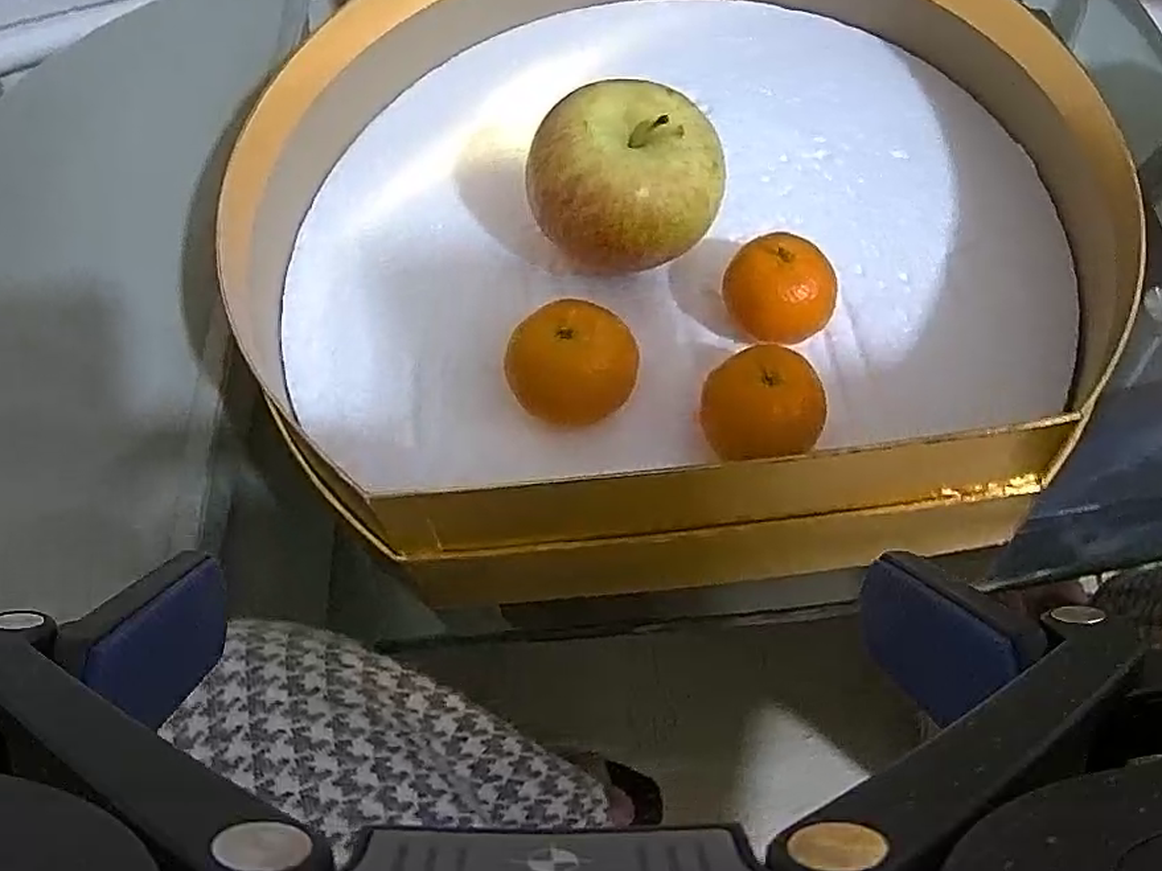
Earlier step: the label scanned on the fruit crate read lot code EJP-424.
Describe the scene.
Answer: A gold-rimmed container with a white lining sits on a glass table, holding one large fruit and three small citrus fruits. Two gripper fingers with padded tips reach in from the bottom corners. Houndstooth-patterned fabric is visible below the table edge.
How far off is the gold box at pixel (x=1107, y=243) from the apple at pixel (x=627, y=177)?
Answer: 19.5 centimeters
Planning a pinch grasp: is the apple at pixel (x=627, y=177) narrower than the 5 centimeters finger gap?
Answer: no
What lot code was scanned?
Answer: EJP-424
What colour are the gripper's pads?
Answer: Dark blue
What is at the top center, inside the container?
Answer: An apple
